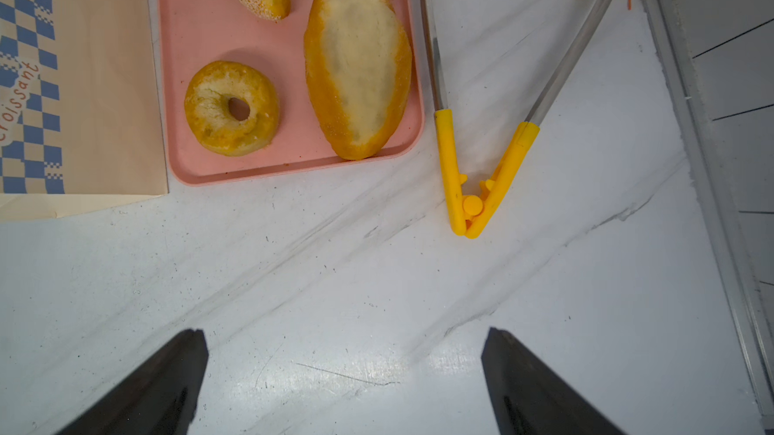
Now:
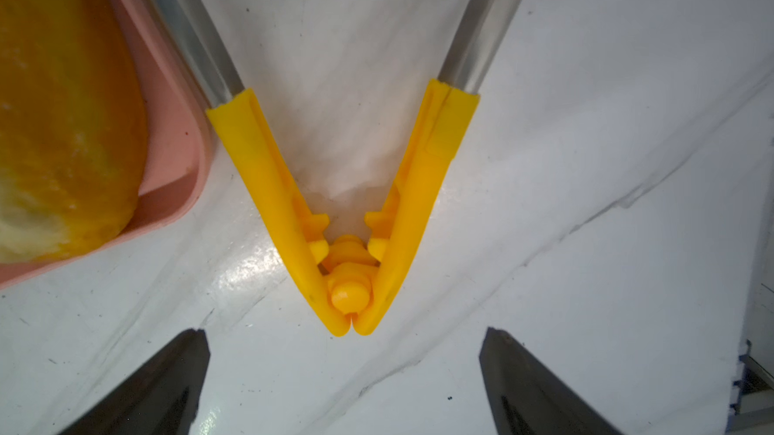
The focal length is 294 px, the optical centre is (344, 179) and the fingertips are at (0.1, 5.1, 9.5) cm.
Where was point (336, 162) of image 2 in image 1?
[469, 157]
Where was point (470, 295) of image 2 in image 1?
[531, 259]
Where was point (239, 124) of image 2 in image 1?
[447, 118]
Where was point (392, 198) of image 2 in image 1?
[495, 173]
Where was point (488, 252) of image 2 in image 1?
[543, 230]
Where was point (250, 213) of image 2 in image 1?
[420, 172]
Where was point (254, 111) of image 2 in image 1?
[450, 118]
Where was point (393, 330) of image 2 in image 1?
[480, 275]
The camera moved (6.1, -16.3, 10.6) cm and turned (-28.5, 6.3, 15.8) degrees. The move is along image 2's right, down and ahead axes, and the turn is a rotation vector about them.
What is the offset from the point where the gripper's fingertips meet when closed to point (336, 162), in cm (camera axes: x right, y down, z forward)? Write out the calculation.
In image 1: (469, 157)
Lens distortion: small
With the camera's turn undone = (469, 157) rotated by (28.5, -6.3, -15.8) degrees = (419, -42)
Disparity in y = -42 - 162 = -204 px
Pixels from centre = -42 - 179 = -221 px
Depth = (focal length × move down - pixels from centre × move ahead) / disparity = (294 × (-16.3) - (-221) × 10.6) / (-204) = (-4792.2 - (-2342.6)) / (-204) = -2449.6 / (-204) = 12.0 cm
Right of the camera = (x - centre x) × depth / focal length = (336 - 344) × 12.0 / 294 = -0.3 cm
Down from the camera = (y - centre y) × depth / focal length = (162 - 179) × 12.0 / 294 = -0.7 cm
Offset = (right, down, depth) - fingertips = (-0.3, -0.7, 12.0) - (0.1, 5.1, 9.5) = (-0.4, -5.8, 2.5) cm
Would closing now pinch that exact spot? no
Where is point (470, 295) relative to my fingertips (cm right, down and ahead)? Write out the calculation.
In image 1: (531, 259)
Lens distortion: small
With the camera's turn undone = (531, 259) rotated by (28.5, -6.3, -15.8) degrees = (487, 62)
Disparity in y = 62 - 295 = -233 px
Pixels from centre = 62 - 179 = -117 px
Depth = (focal length × move down - pixels from centre × move ahead) / disparity = (294 × (-16.3) - (-117) × 10.6) / (-233) = (-4792.2 - (-1240.2)) / (-233) = -3552 / (-233) = 15.2 cm
Right of the camera ≈ 6.6 cm
Down from the camera ≈ 5.6 cm
Offset = (right, down, depth) - fingertips = (6.6, 5.6, 15.2) - (0.1, 5.1, 9.5) = (6.5, 0.5, 5.7) cm
Would closing now pinch that exact spot? no
